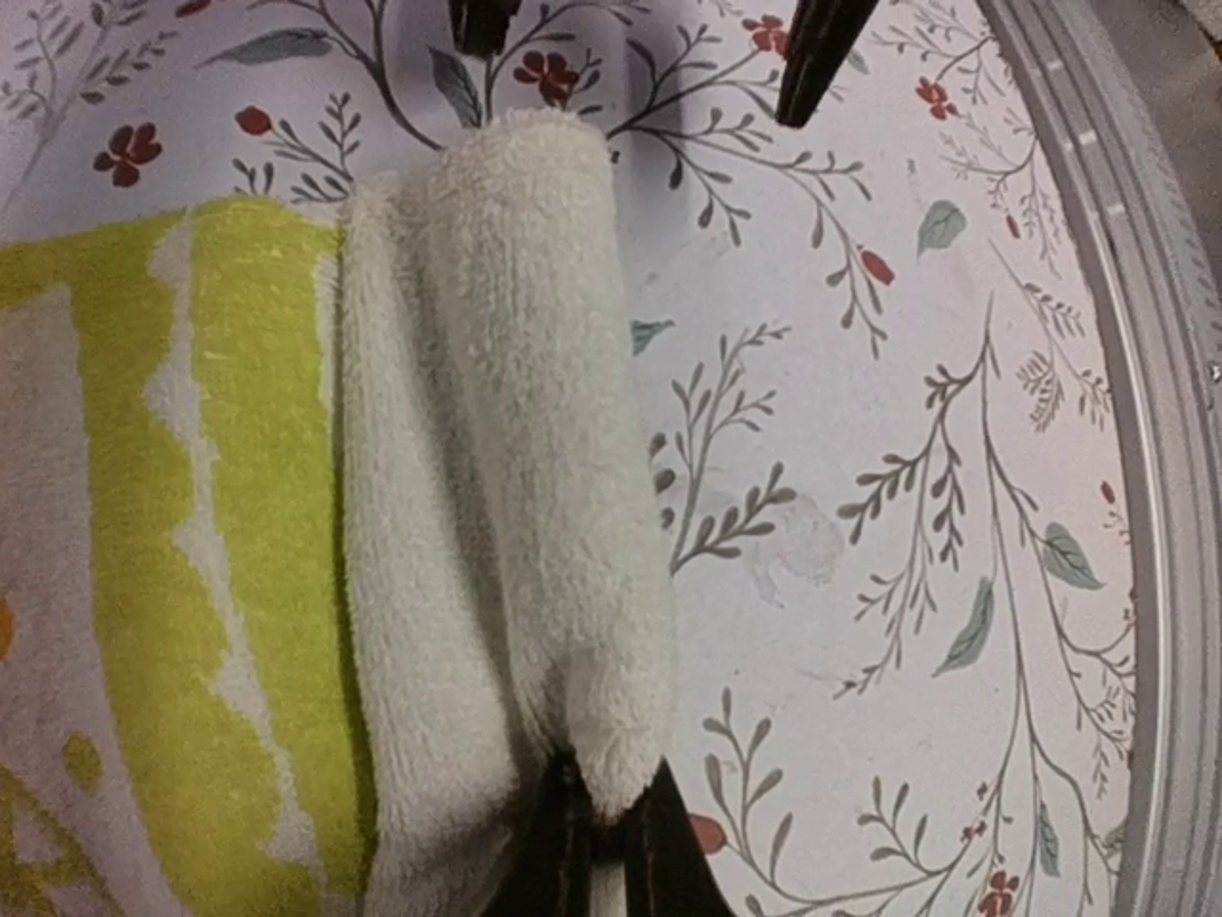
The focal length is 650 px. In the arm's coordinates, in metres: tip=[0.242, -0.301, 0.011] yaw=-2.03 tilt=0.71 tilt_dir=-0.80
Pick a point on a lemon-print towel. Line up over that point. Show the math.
Lemon-print towel: pixel (184, 768)
Where the gripper would land: (608, 779)
Gap right in the picture: about -0.063 m
Gap up in the picture: about 0.003 m
Picture right, in the arm's axes = (cos(yaw), sin(yaw)) = (cos(-2.03), sin(-2.03)) = (-0.443, -0.896)
Picture up, in the arm's axes = (-sin(yaw), cos(yaw)) = (0.896, -0.443)
Move = gap right * picture right + gap up * picture up = -0.063 * (-0.443, -0.896) + 0.003 * (0.896, -0.443) = (0.031, 0.055) m
Target = tip + move = (0.242, -0.301) + (0.031, 0.055) = (0.273, -0.246) m
Distance to move = sqrt(0.031^2 + 0.055^2) = 0.063 m
Lined up already (within 0.02 m)? 0.063 >= 0.02, so no
